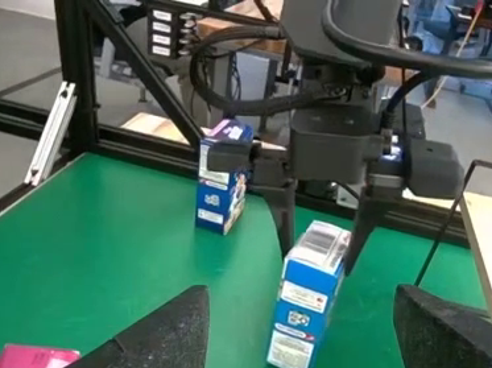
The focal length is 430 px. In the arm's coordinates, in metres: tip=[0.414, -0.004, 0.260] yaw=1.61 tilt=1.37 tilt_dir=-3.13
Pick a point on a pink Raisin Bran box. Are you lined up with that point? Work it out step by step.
Pink Raisin Bran box: pixel (27, 363)
Going straight down, the gripper lands: below the image
Error right in the image ~ -0.120 m
Error up in the image ~ 0.072 m
Image right, in the arm's axes = (cos(yaw), sin(yaw)) = (cos(1.61), sin(1.61)) = (-0.039, 0.999)
Image up, in the arm's axes = (-sin(yaw), cos(yaw)) = (-0.999, -0.039)
Move = error right * image right + error up * image up = -0.120 * (-0.039, 0.999) + 0.072 * (-0.999, -0.039) = (-0.067, -0.123) m
New position = tip + move = (0.414, -0.004) + (-0.067, -0.123) = (0.347, -0.127) m
Length of the move = sqrt((-0.067)**2 + (-0.123)**2) = 0.140 m
Lined up (within 0.02 m)? 0.140 >= 0.02, so no
